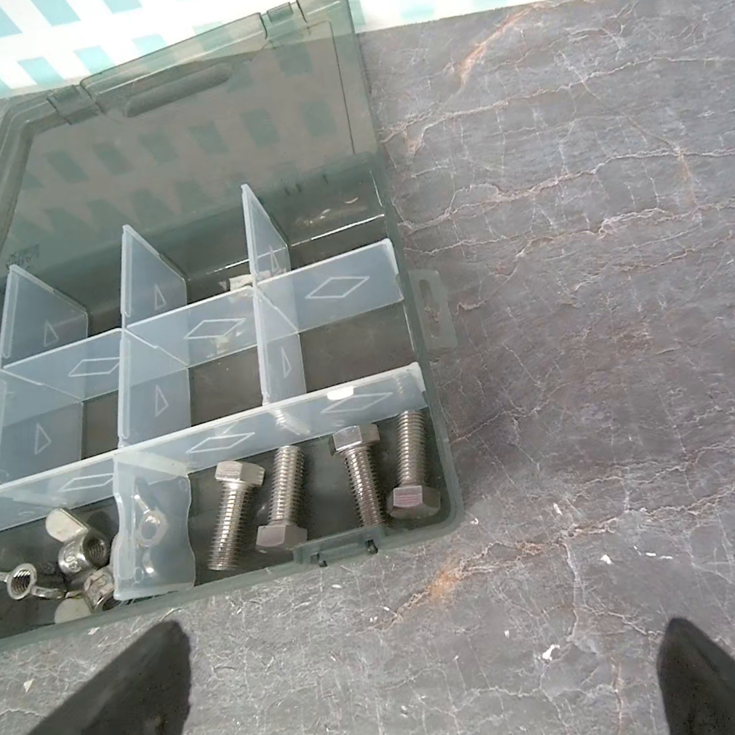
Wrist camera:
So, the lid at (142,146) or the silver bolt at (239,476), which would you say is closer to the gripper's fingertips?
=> the silver bolt
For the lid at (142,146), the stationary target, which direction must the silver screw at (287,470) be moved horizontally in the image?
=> left
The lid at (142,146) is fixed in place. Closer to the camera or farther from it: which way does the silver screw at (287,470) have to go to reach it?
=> farther
